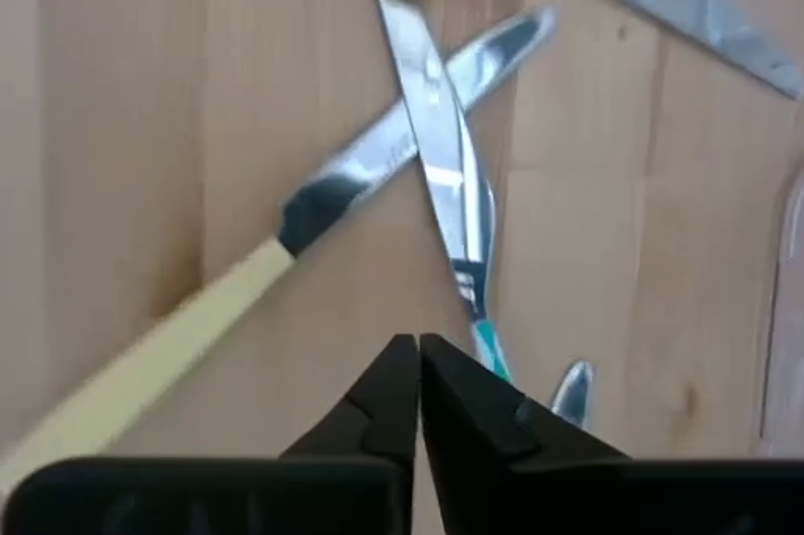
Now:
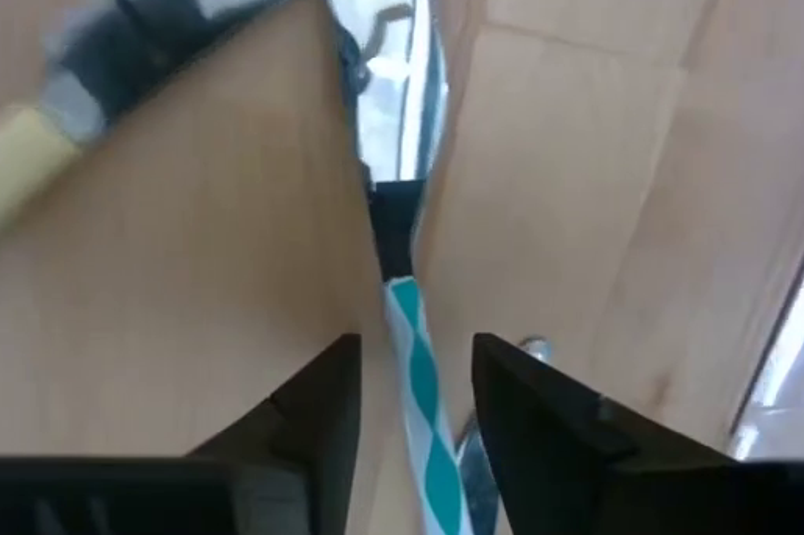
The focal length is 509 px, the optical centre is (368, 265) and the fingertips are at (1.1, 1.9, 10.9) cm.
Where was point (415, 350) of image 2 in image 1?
[496, 367]
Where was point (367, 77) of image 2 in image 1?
[440, 199]
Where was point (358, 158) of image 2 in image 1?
[445, 251]
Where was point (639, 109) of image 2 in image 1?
[621, 206]
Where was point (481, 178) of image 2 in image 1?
[524, 258]
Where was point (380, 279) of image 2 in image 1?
[469, 328]
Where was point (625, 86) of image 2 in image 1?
[608, 193]
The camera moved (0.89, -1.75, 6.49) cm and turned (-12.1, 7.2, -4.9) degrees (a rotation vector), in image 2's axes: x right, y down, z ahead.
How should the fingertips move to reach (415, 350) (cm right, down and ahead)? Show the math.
In image 1: (496, 367)
Lens distortion: small
Without the rotation = (496, 367) rotated by (12.1, -7.2, 4.9) degrees = (423, 265)
Disparity in y = 265 − 350 = -85 px
Pixels from centre = 265 − 265 = 0 px
Depth = (focal length × move down − pixels from centre × move ahead) ÷ disparity = (509 × (-1.75) − 0 × 6.49) ÷ (-85) = (-890.75 − 0) ÷ (-85) = -890.75 ÷ (-85) = 10.5 cm
Right of the camera = (x − centre x) × depth ÷ focal length = (415 − 368) × 10.5 ÷ 509 = 1.0 cm
Down from the camera = (y − centre y) × depth ÷ focal length = (350 − 265) × 10.5 ÷ 509 = 1.8 cm
Offset = (right, down, depth) − fingertips = (1.0, 1.8, 10.5) − (1.1, 1.9, 10.9) = (-0.1, -0.1, -0.4) cm
Between the fingers? yes
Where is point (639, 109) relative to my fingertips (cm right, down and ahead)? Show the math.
In image 1: (621, 206)
Lens distortion: small
Without the rotation = (621, 206) rotated by (12.1, -7.2, 4.9) degrees = (563, 118)
Disparity in x = 563 − 639 = -76 px
Pixels from centre = 563 − 368 = 195 px
Depth = (focal length × move right − pixels from centre × move ahead) ÷ disparity = (509 × 0.89 − 195 × 6.49) ÷ (-76) = (453.01 − 1265.55) ÷ (-76) = -812.54 ÷ (-76) = 10.7 cm
Right of the camera = (x − centre x) × depth ÷ focal length = (639 − 368) × 10.7 ÷ 509 = 5.7 cm
Down from the camera = (y − centre y) × depth ÷ focal length = (109 − 265) × 10.7 ÷ 509 = -3.3 cm
Offset = (right, down, depth) − fingertips = (5.7, -3.3, 10.7) − (1.1, 1.9, 10.9) = (4.6, -5.2, -0.2) cm
Between the fingers? no
